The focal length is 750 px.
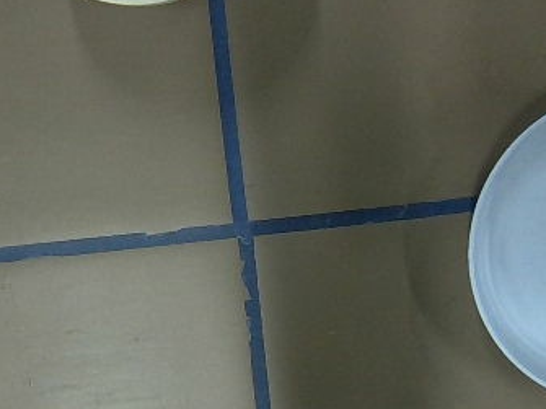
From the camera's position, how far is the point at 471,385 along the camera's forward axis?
0.50 m

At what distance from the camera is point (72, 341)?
0.49 meters

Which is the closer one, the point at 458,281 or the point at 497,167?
the point at 497,167

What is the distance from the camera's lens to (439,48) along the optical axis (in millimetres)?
489

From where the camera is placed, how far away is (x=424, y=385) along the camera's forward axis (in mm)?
498

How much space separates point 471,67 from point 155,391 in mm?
293

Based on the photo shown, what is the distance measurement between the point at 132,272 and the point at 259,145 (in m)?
0.12

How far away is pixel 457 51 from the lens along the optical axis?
48.9 centimetres

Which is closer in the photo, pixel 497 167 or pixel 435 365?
pixel 497 167

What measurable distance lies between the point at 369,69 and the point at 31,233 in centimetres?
24.0

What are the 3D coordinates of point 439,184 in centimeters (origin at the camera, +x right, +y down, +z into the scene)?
(10.7, -1.2, 49.3)

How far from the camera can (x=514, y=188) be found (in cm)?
48.9

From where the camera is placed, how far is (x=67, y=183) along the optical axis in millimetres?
482

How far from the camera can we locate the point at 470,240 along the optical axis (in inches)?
18.42

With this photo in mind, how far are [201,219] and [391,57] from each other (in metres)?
0.16

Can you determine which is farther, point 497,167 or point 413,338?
point 413,338

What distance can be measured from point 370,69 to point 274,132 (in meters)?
0.07

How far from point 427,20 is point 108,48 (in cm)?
20.1

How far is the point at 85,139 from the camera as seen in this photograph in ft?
1.58

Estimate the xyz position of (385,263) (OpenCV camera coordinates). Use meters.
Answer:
(0.073, 0.038, 0.493)

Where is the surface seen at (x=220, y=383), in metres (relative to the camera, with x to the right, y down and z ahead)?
(-0.035, 0.119, 0.491)
